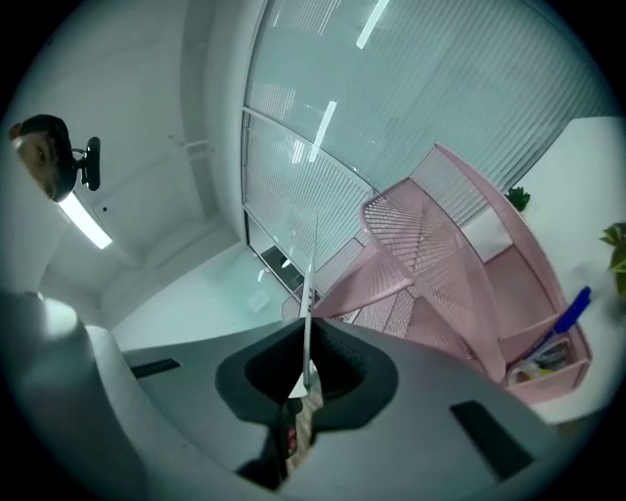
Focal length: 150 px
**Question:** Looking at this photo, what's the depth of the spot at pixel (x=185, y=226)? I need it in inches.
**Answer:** about 87.3 in

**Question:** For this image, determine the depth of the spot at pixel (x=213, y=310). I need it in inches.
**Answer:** about 66.4 in

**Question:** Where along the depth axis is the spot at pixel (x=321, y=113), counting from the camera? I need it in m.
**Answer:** about 0.565 m

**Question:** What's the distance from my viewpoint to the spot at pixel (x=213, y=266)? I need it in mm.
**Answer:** about 2002 mm

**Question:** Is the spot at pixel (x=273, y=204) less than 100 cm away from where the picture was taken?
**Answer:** no

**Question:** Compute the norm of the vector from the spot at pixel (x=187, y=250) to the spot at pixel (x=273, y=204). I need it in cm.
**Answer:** about 198.9 cm

